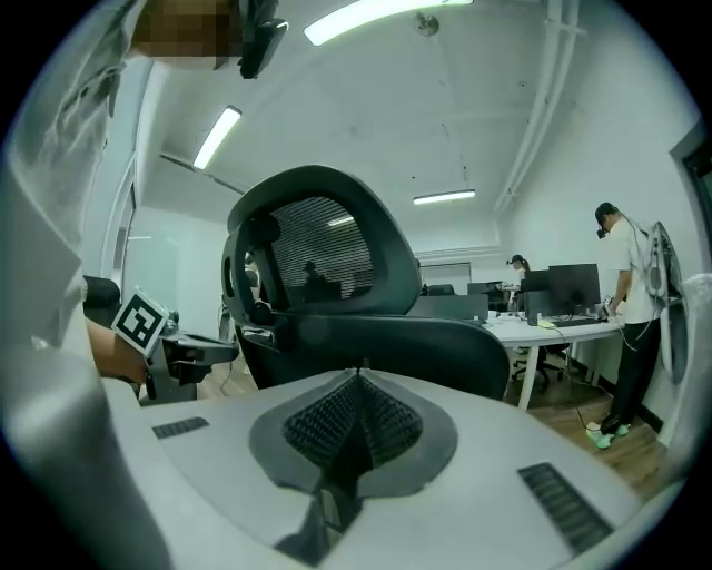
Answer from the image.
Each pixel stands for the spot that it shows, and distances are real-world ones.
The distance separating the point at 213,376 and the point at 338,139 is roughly 3.91 m.
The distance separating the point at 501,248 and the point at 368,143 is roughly 3.75 m.
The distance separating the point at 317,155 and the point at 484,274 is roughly 4.74 m.
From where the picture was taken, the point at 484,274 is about 3.83 m away.
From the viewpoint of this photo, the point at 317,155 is 2.54 m away.
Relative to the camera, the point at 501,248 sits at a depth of 3.30 m.
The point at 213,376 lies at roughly 1.59 m from the camera.
